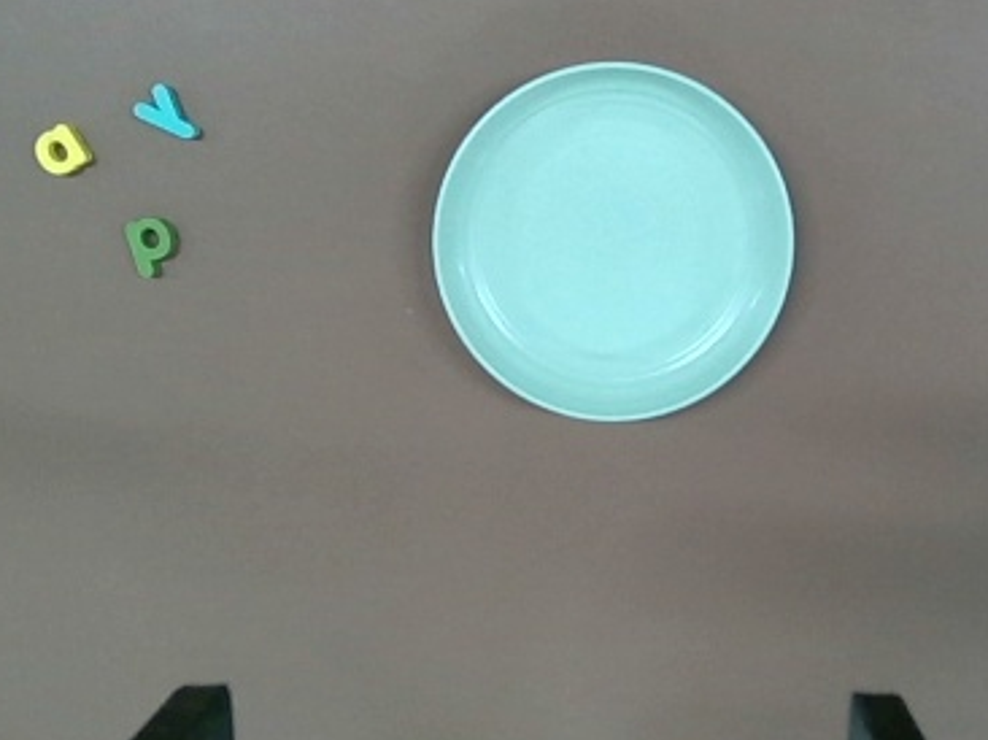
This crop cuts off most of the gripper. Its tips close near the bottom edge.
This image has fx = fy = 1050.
In gripper coordinates, how is the blue plate located at (x=616, y=217) offset from the fingertips? Answer in centimeters. -> right: 1.3; up: 7.7; forward: 43.9
